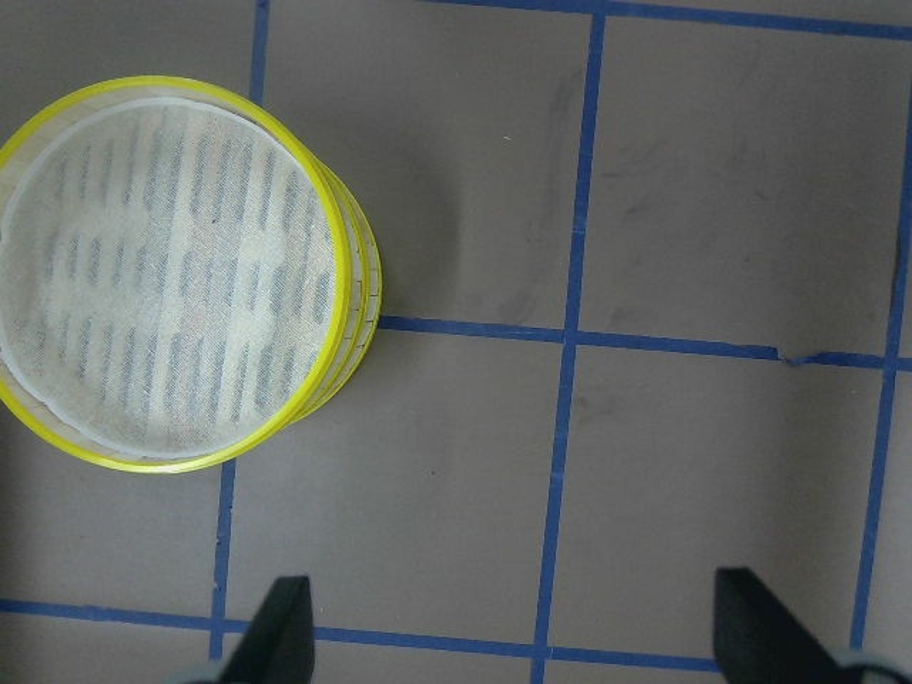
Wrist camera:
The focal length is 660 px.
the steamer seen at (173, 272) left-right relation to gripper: left
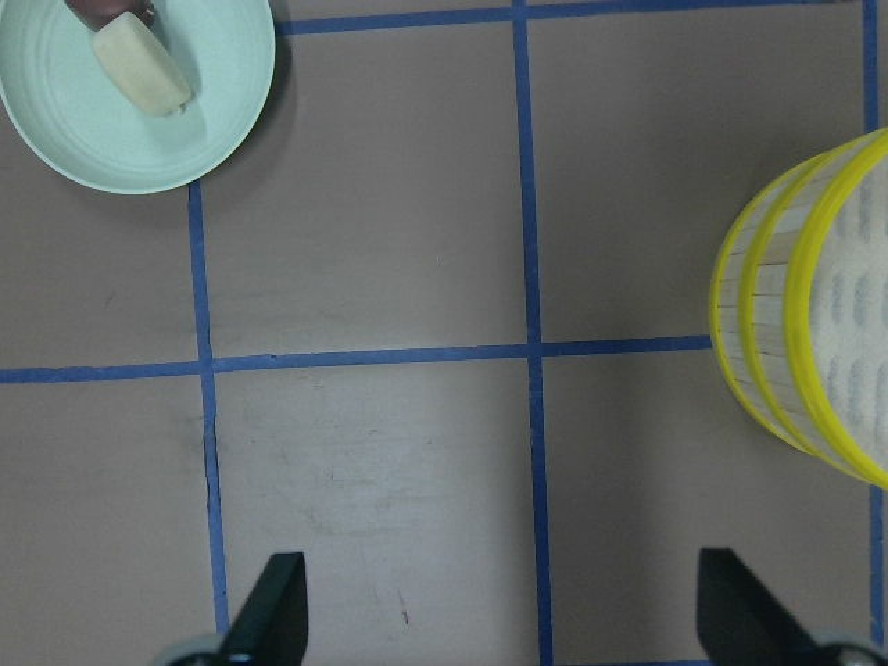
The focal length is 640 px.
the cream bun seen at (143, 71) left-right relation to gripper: left
